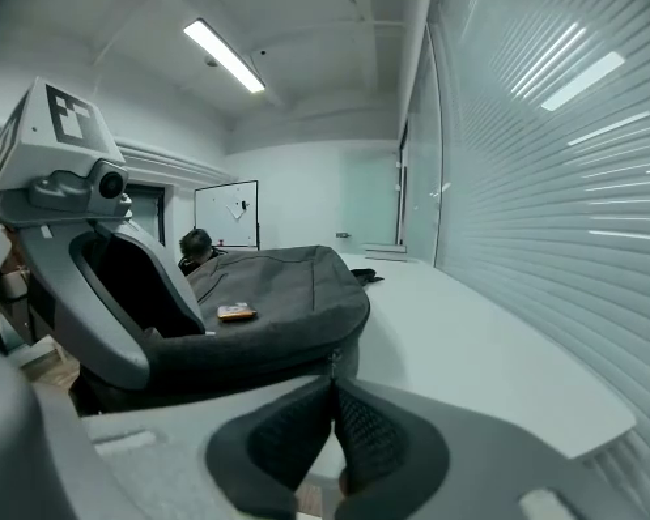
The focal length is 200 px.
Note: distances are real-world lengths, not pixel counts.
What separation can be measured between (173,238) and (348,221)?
9.572 feet

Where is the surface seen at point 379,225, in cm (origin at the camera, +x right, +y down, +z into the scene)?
(85.3, -55.1, 301.2)

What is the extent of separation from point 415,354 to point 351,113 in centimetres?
377.9

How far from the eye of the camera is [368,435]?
0.06 meters

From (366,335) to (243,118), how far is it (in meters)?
4.72

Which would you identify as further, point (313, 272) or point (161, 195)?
point (161, 195)

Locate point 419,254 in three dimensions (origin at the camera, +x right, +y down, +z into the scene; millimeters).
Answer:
(648, -49, 1281)

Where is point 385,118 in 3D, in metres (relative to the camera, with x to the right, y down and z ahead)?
(0.940, -2.327, 2.802)

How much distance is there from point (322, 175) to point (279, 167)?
820mm

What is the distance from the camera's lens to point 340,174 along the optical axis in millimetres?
3089

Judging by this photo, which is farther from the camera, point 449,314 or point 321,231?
point 321,231

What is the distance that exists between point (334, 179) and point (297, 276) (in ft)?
10.12

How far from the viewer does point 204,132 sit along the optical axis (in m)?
3.05

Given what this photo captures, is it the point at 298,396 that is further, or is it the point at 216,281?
the point at 216,281

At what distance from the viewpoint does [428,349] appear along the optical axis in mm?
201

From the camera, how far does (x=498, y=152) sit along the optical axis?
38.0 cm

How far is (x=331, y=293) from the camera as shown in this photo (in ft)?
0.79

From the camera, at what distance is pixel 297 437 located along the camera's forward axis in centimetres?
6.8

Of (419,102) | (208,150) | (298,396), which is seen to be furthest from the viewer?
(208,150)

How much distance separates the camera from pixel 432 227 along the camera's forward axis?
96.2 centimetres

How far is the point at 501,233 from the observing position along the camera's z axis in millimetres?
384

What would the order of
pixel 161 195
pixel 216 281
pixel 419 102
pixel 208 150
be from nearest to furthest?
pixel 216 281, pixel 419 102, pixel 161 195, pixel 208 150

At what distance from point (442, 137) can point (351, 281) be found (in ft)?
3.32
